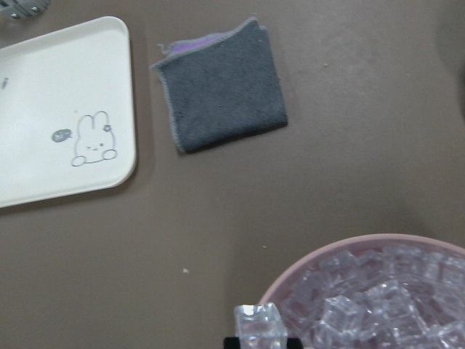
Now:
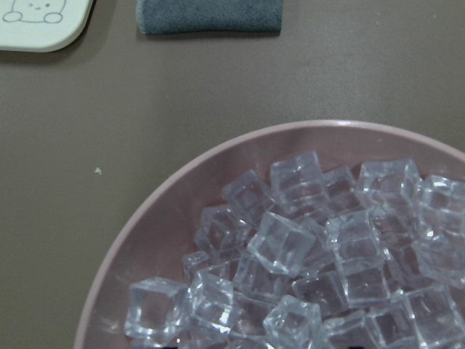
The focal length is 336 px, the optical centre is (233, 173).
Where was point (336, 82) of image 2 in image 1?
[343, 154]
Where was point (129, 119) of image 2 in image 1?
[194, 223]
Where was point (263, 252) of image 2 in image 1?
[329, 325]
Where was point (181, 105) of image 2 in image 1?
[229, 202]
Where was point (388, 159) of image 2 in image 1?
[398, 248]
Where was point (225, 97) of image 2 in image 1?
[261, 188]
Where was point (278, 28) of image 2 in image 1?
[285, 121]
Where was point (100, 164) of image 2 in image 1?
[186, 265]
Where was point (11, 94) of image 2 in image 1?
[100, 225]
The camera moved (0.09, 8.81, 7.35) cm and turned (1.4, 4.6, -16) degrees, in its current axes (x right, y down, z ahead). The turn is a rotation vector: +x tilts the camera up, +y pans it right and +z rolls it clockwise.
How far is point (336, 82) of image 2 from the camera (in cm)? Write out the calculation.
Match in image 1: (343, 154)
Lens distortion: small
Corrected for the turn = (343, 154) rotated by (-1.4, -4.6, 16) degrees = (314, 189)
Shift in y = 189 - 82 = 107 px
Pixels from centre = 189 - 173 = 16 px
Depth = (focal length * move down - pixels from centre * move ahead) / shift = (336 * 8.81 - 16 * 7.35) / 107 = (2960.16 - 117.6) / 107 = 2842.56 / 107 = 26.6 cm
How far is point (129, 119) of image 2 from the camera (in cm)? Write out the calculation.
Match in image 1: (194, 223)
Lens distortion: small
Corrected for the turn = (194, 223) rotated by (-1.4, -4.6, 16) degrees = (153, 215)
Shift in y = 215 - 119 = 96 px
Pixels from centre = 215 - 173 = 42 px
Depth = (focal length * move down - pixels from centre * move ahead) / shift = (336 * 8.81 - 42 * 7.35) / 96 = (2960.16 - 308.7) / 96 = 2651.46 / 96 = 27.6 cm
